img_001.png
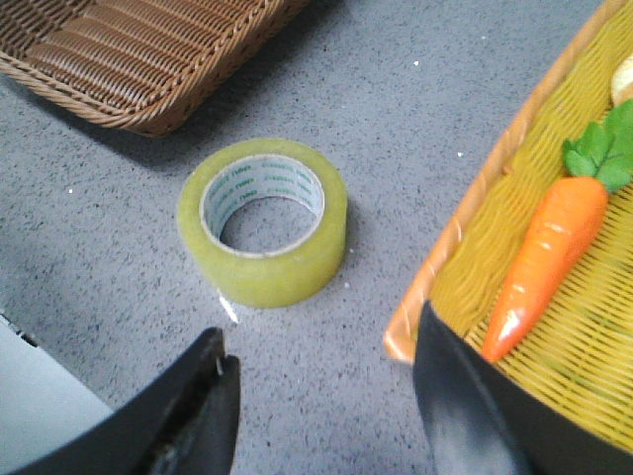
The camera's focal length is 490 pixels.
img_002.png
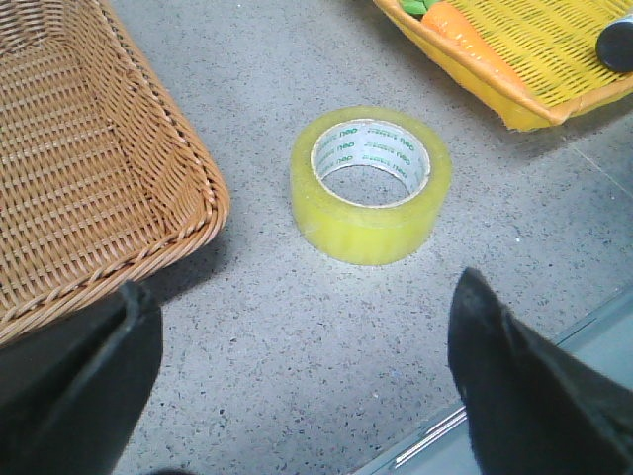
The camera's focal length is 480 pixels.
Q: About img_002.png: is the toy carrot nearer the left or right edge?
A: right
